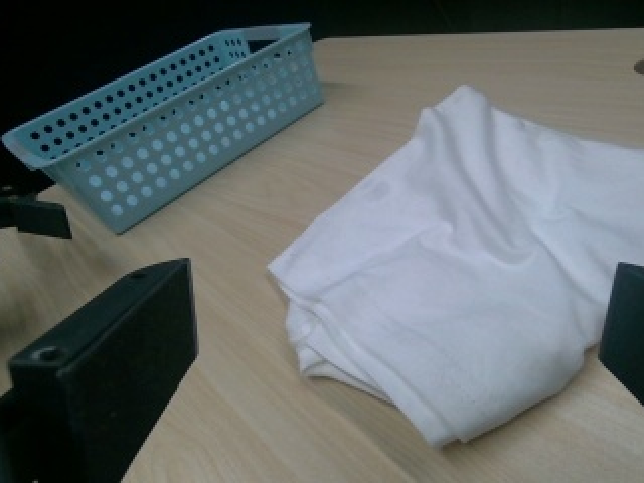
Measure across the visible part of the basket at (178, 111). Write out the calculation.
Physical size ≈ 27.5 cm
Edges: (59, 184), (313, 64)
Size in pixels = sqrt((313 - 59)^2 + (184 - 64)^2) = 281 px
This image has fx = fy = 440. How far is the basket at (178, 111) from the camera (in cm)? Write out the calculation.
Distance = focal length * physical size / size in pixels = 440 * 27.5 / 281 = 43.1 cm
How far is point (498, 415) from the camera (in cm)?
16.5
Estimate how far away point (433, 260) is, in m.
0.227
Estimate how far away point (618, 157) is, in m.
0.249
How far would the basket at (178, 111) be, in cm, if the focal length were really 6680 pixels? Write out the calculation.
Distance = focal length * physical size / size in pixels = 6680 * 27.5 / 281 = 653.7 cm
